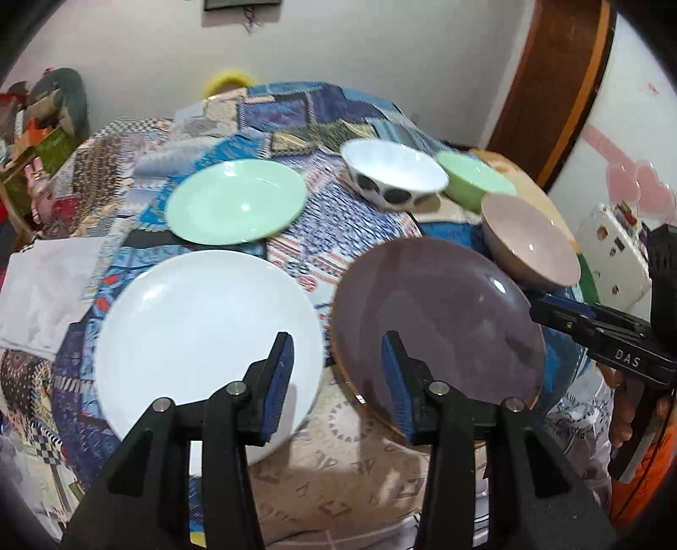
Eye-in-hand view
point <271, 118> vs point <141, 364>, which is further away
Answer in a sentence.
As for point <271, 118> and point <141, 364>, the farther away is point <271, 118>.

Looking at this photo, is point <344, 418> farther from the camera than point <200, 248>? Answer yes or no.
no

From the camera's point of view, is point <130, 294> more than 43 cm away? Answer yes or no.
no

Point <426, 145> and point <439, 129>: which of them is farther from the lens? Answer in a sentence.
Ranking point <426, 145> and point <439, 129> by depth, the farther comes out as point <439, 129>.

Point <271, 118> from point <130, 294>, distance? Answer in a sentence.
The Euclidean distance from point <271, 118> to point <130, 294> measures 49.5 cm.

